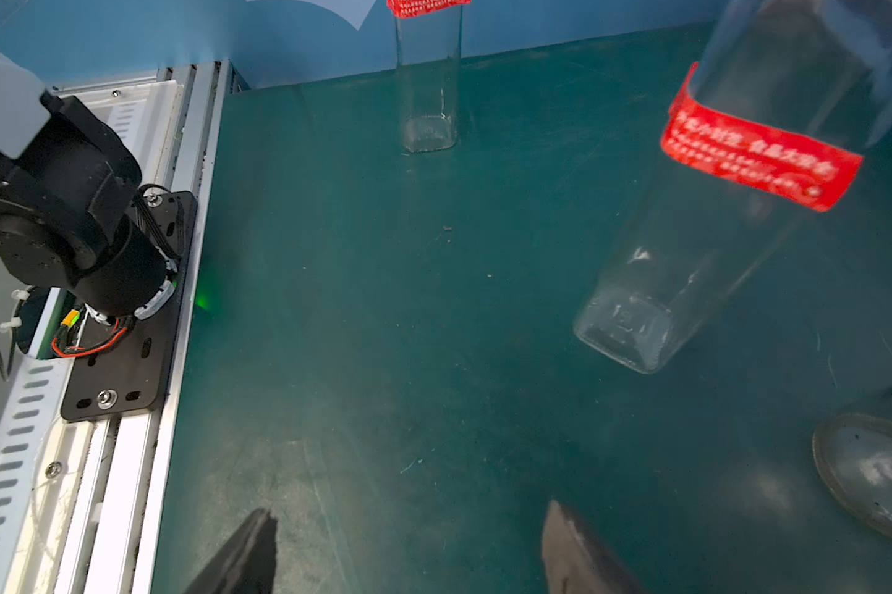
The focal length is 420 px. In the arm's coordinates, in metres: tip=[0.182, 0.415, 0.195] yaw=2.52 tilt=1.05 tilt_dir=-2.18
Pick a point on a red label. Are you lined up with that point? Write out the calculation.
Red label: pixel (782, 162)
Where the gripper would land if lowered vertically: (411, 575)
Gap right in the picture ~ 0.129 m
Gap up in the picture ~ 0.103 m
Picture right, in the arm's axes = (cos(yaw), sin(yaw)) = (cos(2.52), sin(2.52)) = (-0.813, 0.582)
Picture up, in the arm's axes = (-sin(yaw), cos(yaw)) = (-0.582, -0.813)
Move = gap right * picture right + gap up * picture up = 0.129 * (-0.813, 0.582) + 0.103 * (-0.582, -0.813) = (-0.165, -0.009) m
Goal = tip + move = (0.182, 0.415) + (-0.165, -0.009) = (0.017, 0.406) m
Length of the move = sqrt((-0.165)**2 + (-0.009)**2) = 0.165 m
Lined up (within 0.02 m)? 0.165 >= 0.02, so no
